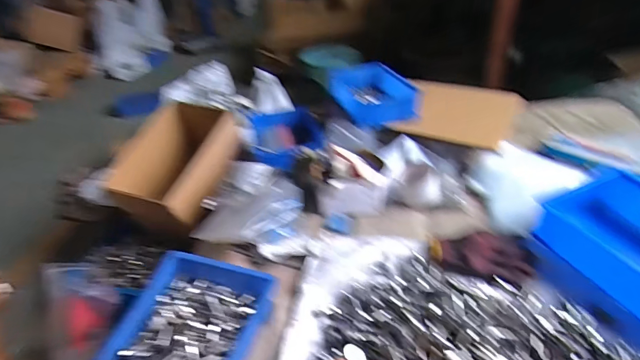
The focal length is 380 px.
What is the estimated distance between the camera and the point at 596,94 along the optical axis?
1242 mm

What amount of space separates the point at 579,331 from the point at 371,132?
0.594 m

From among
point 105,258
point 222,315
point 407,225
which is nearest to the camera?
point 222,315

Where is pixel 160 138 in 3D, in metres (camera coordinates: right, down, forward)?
(-0.459, -0.118, 1.100)

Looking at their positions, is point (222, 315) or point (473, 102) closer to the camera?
point (222, 315)

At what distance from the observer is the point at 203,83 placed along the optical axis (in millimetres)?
1411

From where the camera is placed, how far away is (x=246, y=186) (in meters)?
0.838

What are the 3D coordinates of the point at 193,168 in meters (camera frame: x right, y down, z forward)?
(-0.311, -0.029, 0.939)

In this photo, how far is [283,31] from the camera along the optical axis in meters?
2.426

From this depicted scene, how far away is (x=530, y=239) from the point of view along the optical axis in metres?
0.718

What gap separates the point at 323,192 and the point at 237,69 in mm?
1998

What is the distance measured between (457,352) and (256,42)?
95.72 inches

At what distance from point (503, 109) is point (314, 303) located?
0.736m

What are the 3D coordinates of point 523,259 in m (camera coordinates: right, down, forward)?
(0.342, 0.133, 0.637)

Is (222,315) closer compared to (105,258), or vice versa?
(222,315)

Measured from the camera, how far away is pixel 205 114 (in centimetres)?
113.4

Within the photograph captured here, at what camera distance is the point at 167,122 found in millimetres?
1103

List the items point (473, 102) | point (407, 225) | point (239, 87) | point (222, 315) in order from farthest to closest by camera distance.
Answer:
1. point (239, 87)
2. point (473, 102)
3. point (407, 225)
4. point (222, 315)

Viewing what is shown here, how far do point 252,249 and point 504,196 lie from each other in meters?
0.546

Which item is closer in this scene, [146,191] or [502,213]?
[502,213]

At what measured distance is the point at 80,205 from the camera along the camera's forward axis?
4.674ft

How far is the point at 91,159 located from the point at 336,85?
4.264 ft

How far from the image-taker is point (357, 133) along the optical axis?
95.6 cm
